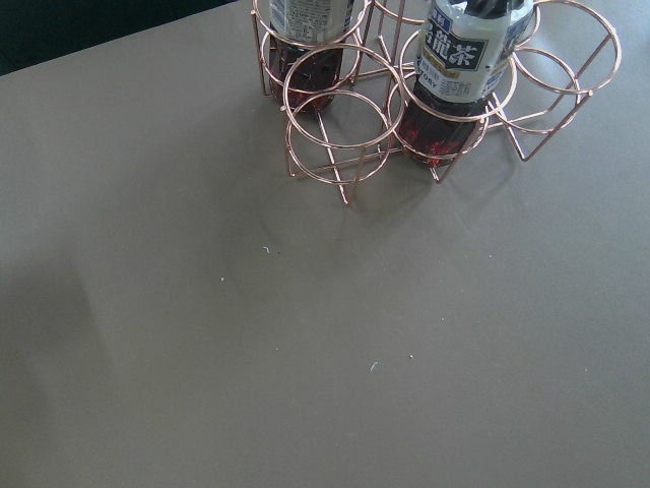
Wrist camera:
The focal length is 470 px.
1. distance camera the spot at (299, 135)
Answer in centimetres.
approx. 45.4 cm
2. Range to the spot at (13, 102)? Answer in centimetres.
approx. 45.0 cm
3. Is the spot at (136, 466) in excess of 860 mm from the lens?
nope
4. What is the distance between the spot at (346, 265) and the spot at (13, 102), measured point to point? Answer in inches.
approx. 14.0 in
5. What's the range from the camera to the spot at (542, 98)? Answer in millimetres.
approx. 477 mm
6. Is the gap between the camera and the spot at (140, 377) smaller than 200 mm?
nope
